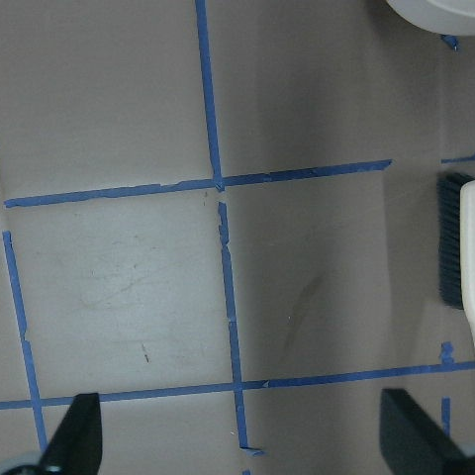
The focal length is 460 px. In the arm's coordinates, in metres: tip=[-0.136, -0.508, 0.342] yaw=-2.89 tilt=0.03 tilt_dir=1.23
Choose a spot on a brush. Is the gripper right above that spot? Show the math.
Brush: pixel (468, 200)
Going straight down, the gripper lands at: (219, 248)
Gap right in the picture: about 0.239 m
Gap up in the picture: about 0.052 m
Picture right, in the arm's axes = (cos(yaw), sin(yaw)) = (cos(-2.89), sin(-2.89)) = (-0.969, -0.249)
Picture up, in the arm's axes = (-sin(yaw), cos(yaw)) = (0.249, -0.969)
Move = gap right * picture right + gap up * picture up = 0.239 * (-0.969, -0.249) + 0.052 * (0.249, -0.969) = (-0.219, -0.110) m
Goal = tip + move = (-0.136, -0.508) + (-0.219, -0.110) = (-0.355, -0.618) m
Distance to move = sqrt((-0.219)^2 + (-0.110)^2) = 0.245 m
Lined up (within 0.02 m)? 0.245 >= 0.02, so no
